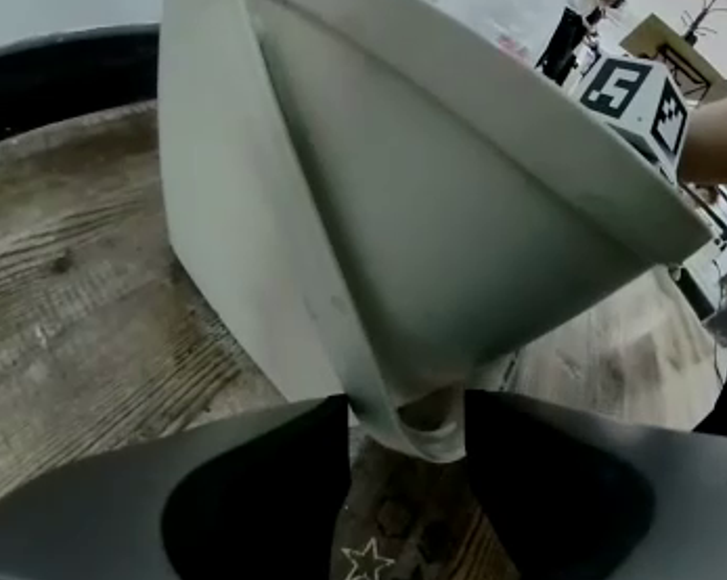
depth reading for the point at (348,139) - 7.1 centimeters
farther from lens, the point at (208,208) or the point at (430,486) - the point at (430,486)
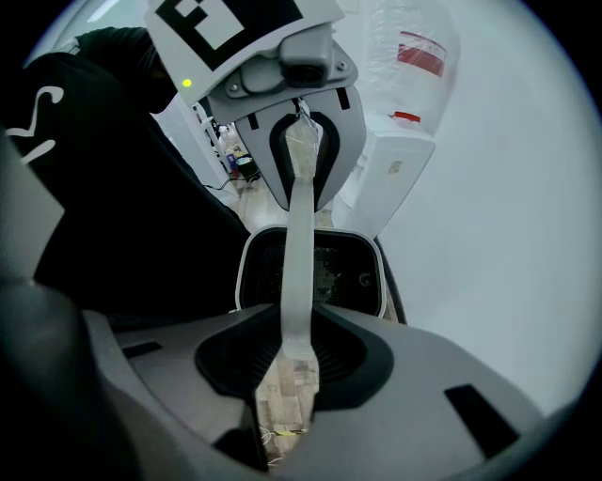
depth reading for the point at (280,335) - 9.4 centimeters
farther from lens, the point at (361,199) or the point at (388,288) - the point at (388,288)
